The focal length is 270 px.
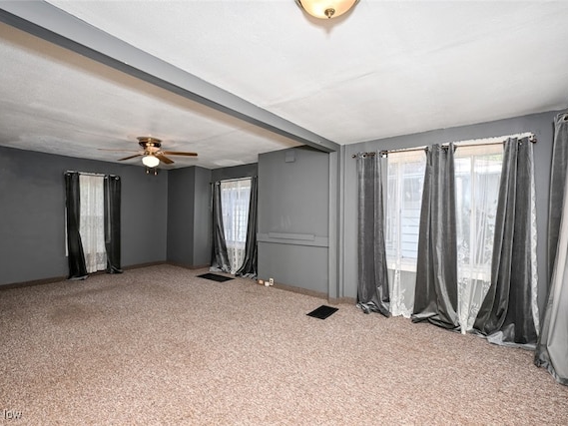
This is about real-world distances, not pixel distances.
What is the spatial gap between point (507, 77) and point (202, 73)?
7.53ft

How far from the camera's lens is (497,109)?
263 cm

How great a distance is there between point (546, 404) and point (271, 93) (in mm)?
3135

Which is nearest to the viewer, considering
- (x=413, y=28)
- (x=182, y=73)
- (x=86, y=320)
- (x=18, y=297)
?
(x=413, y=28)

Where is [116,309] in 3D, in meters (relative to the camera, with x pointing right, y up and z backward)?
(-2.26, -1.31, -3.64)

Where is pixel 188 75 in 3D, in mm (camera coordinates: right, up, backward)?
(-712, 1025, -2003)

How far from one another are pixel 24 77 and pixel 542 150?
475cm

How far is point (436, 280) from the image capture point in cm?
318

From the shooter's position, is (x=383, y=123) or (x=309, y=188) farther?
(x=309, y=188)

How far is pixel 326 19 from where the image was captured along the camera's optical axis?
4.73 ft

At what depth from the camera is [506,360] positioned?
246cm

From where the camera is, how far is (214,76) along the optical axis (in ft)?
6.71

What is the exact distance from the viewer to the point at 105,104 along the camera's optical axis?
2.67 meters

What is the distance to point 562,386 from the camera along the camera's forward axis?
82.3 inches

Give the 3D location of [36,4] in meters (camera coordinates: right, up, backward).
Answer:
(-1.18, 1.00, -1.29)

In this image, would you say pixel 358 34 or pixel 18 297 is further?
pixel 18 297

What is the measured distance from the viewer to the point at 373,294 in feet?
12.0

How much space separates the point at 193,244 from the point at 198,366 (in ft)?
13.7

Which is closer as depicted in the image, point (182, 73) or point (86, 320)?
point (182, 73)

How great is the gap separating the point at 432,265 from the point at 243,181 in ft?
12.8

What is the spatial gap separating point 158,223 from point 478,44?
267 inches

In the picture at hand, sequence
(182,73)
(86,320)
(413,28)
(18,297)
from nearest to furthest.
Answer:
(413,28) → (182,73) → (86,320) → (18,297)

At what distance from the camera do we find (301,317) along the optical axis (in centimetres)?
342
